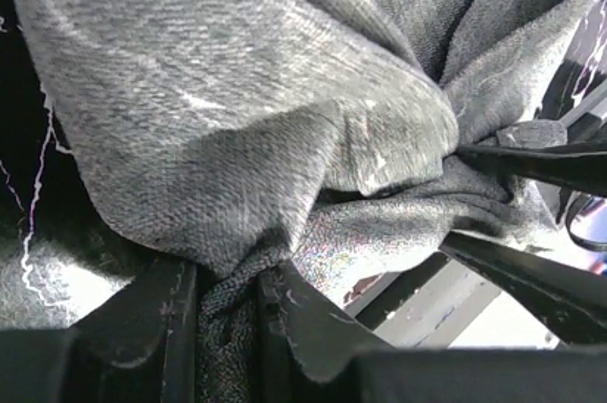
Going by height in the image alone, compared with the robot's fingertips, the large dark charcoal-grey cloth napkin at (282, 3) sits higher.
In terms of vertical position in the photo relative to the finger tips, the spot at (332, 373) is further down.
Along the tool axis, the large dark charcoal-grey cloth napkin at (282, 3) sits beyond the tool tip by 0.9 centimeters.
